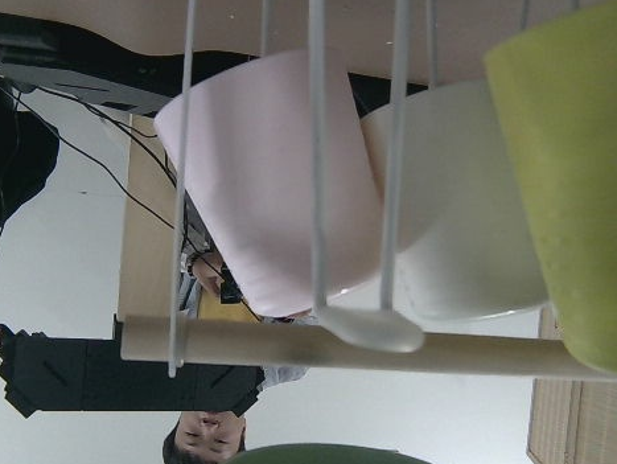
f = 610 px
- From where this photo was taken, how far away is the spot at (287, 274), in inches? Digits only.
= 7.9
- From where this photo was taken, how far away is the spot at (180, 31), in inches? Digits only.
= 15.9
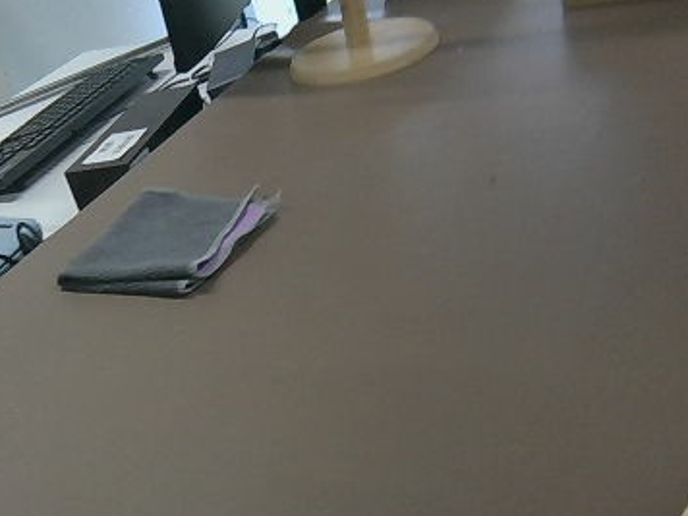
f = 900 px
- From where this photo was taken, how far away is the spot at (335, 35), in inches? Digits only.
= 38.1
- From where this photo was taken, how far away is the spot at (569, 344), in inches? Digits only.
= 17.8
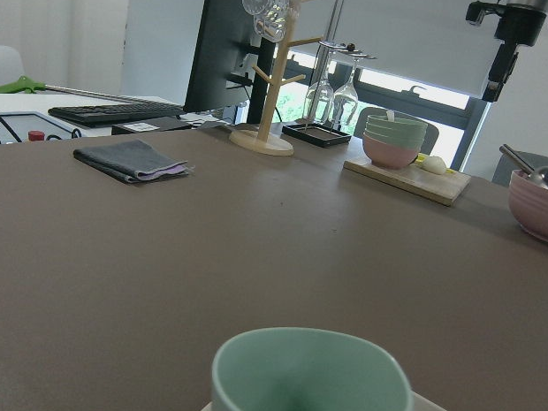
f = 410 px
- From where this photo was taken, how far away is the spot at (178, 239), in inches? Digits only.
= 17.3
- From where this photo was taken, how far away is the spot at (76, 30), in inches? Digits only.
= 90.5
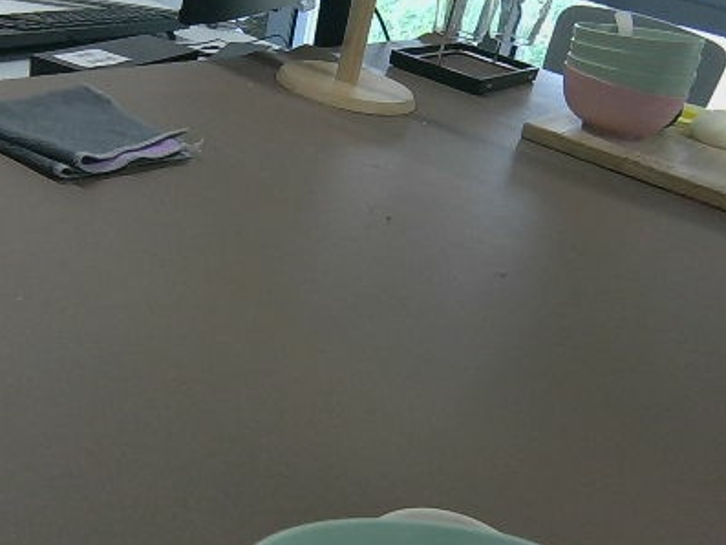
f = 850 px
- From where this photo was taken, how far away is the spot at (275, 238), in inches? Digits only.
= 20.6
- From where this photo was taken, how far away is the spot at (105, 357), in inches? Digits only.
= 14.6
